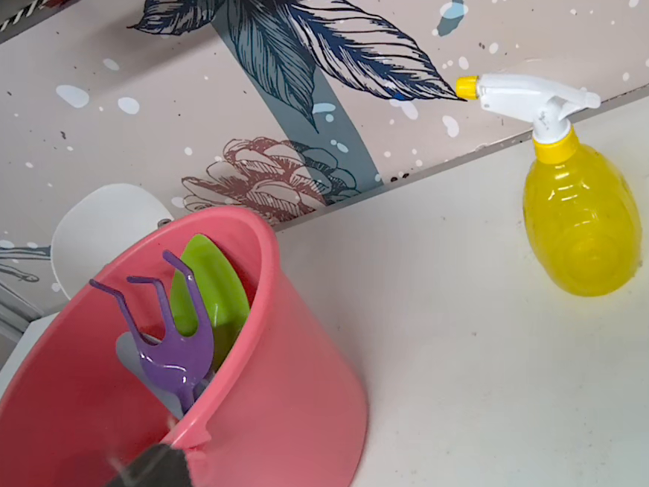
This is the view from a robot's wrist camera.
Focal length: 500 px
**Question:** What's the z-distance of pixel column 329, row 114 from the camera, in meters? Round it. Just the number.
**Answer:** 0.63

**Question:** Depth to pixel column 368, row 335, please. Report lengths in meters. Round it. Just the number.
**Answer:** 0.50

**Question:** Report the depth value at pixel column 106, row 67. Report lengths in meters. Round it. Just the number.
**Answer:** 0.64

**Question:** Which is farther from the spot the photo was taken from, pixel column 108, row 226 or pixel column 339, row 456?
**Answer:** pixel column 108, row 226

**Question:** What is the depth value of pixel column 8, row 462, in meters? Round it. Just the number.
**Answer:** 0.37

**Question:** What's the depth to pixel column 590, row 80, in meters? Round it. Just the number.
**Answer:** 0.53

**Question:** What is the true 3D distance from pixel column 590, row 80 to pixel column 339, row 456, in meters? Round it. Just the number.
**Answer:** 0.46

